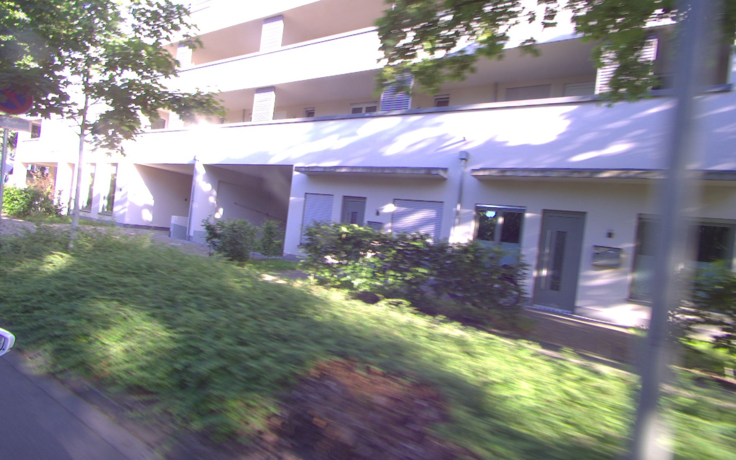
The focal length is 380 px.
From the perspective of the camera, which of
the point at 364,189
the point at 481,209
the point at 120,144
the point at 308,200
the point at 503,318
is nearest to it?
the point at 503,318

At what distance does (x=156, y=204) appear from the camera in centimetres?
2270

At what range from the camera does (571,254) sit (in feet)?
31.4

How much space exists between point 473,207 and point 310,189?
6227 millimetres

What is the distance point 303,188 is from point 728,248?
12.3 metres

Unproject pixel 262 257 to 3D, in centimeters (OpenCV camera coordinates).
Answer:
(-431, 65, 1522)

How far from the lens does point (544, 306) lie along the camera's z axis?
9.82 m

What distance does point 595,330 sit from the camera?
25.0 ft

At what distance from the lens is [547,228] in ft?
32.4

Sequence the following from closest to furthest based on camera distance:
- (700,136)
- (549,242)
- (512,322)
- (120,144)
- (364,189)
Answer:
1. (700,136)
2. (512,322)
3. (120,144)
4. (549,242)
5. (364,189)

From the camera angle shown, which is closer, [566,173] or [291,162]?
[566,173]

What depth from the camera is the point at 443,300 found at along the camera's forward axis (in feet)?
29.1

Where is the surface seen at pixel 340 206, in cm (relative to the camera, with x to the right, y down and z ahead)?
(-101, -115, 1336)

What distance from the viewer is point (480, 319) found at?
7088 millimetres

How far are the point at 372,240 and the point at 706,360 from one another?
597 centimetres

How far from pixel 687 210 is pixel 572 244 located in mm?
8726

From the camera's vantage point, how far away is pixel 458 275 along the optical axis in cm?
724

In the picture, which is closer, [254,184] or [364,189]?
[364,189]

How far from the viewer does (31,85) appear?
5697 millimetres

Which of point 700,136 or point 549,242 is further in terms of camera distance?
point 549,242

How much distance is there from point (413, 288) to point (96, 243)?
573 cm

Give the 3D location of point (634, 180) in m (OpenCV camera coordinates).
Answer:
(5.93, -1.29, 8.45)

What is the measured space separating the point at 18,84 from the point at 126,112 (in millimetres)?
1549
